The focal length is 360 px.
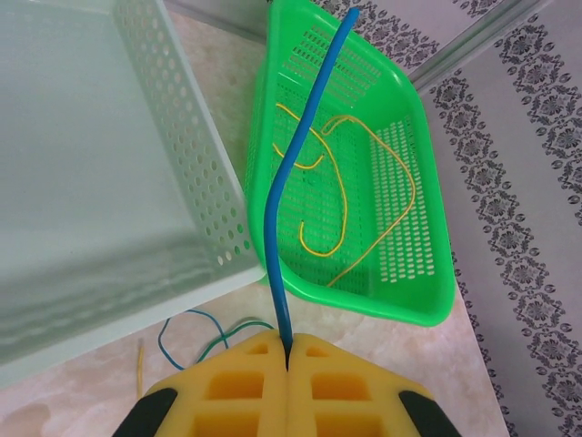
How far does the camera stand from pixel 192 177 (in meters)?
0.332

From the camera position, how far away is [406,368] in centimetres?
45.0

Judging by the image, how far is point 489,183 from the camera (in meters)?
0.627

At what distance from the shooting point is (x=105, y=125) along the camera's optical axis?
0.332 m

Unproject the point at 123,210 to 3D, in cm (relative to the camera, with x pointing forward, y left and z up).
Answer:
(31.4, 14.2, 0.9)

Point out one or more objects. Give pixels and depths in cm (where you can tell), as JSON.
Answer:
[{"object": "green basket", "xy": [426, 227], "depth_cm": 43.7}, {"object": "blue cable", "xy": [282, 182]}]

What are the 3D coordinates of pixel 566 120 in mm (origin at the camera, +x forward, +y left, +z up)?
(539, -430, 154)

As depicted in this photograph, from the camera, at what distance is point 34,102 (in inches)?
11.89

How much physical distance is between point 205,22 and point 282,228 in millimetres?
307

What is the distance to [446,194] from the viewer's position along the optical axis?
2.264 ft

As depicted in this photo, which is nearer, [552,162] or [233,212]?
[233,212]

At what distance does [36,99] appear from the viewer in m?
0.304

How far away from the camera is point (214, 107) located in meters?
0.421

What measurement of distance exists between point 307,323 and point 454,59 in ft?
1.885

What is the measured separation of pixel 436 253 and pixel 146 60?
14.75 inches

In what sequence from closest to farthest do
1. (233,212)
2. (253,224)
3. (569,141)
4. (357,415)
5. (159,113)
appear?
(357,415)
(253,224)
(233,212)
(159,113)
(569,141)

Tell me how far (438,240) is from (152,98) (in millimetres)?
351

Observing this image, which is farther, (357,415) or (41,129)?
(41,129)
